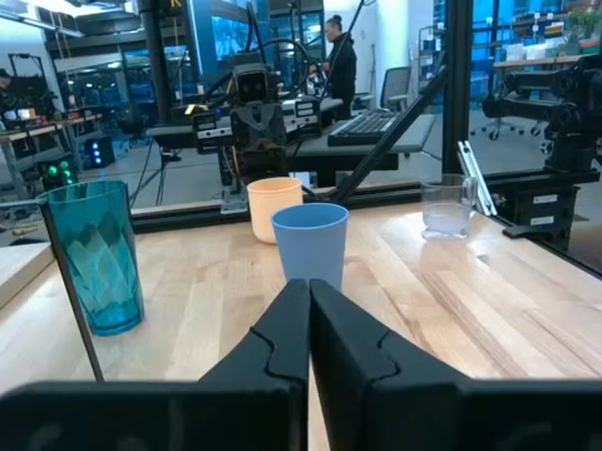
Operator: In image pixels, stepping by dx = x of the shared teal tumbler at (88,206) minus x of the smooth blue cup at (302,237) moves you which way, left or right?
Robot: left
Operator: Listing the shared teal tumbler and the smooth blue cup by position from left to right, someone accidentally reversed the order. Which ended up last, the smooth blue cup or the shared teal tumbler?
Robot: the shared teal tumbler
